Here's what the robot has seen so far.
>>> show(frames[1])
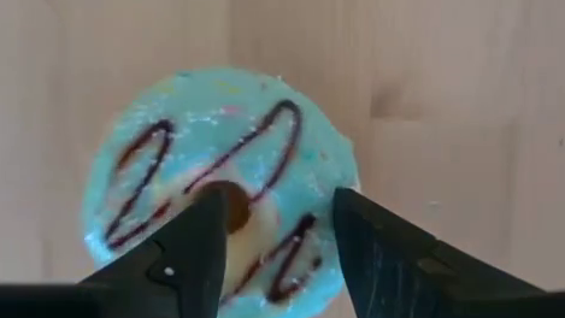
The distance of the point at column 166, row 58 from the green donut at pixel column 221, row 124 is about 3.6cm.
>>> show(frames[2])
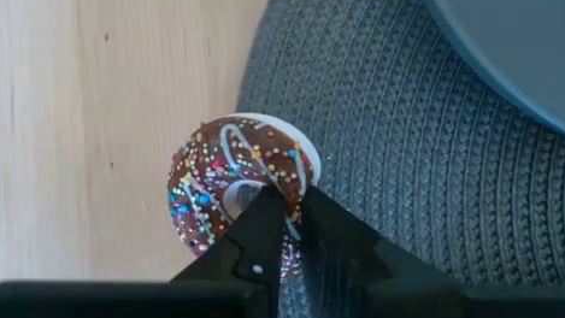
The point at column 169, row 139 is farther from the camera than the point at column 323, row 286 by 5.1cm.
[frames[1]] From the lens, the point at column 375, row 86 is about 12.5cm away.
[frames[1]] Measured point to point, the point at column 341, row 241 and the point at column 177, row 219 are 4.3cm apart.
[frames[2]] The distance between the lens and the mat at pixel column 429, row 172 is 13.5cm.
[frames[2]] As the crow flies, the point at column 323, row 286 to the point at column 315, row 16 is 9.3cm.
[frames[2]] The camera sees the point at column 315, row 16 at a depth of 13.6cm.
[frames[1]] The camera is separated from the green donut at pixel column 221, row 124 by 10.6cm.
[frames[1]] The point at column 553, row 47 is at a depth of 12.4cm.
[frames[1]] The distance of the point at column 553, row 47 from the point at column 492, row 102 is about 2.3cm.
